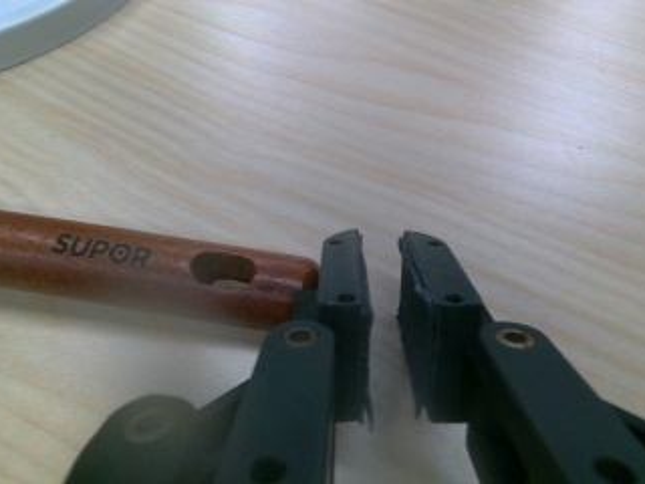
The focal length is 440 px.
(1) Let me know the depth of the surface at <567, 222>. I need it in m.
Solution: That's 0.127 m.
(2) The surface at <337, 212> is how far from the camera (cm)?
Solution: Depth: 12.7 cm.
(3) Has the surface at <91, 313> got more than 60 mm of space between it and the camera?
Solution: yep
